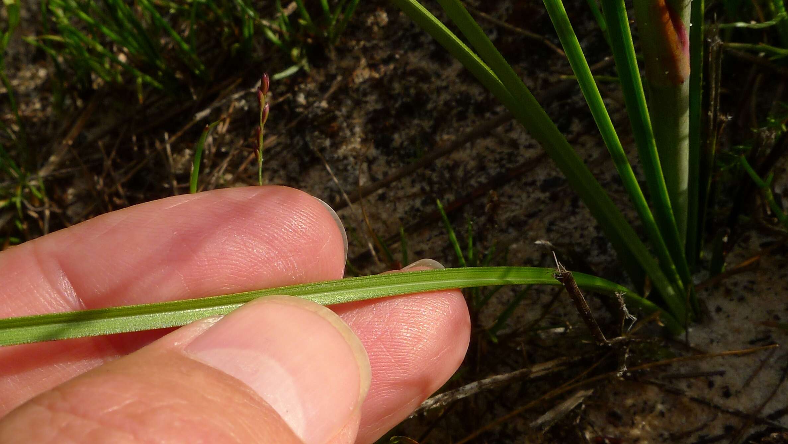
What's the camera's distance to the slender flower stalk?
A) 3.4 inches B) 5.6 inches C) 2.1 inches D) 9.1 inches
B
